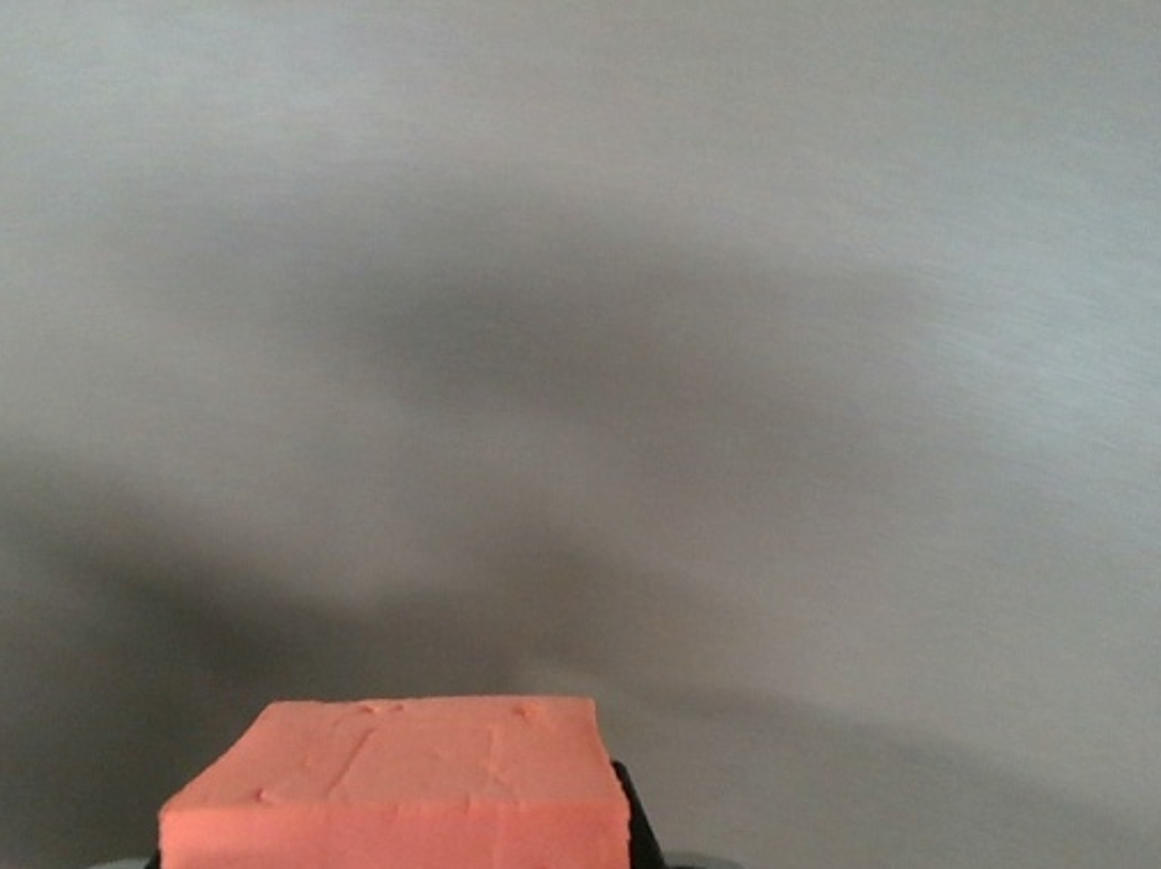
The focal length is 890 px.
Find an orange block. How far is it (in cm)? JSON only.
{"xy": [380, 860], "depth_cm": 11.1}
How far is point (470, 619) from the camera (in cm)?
23.4
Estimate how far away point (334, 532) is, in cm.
24.3
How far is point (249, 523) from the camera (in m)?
0.25
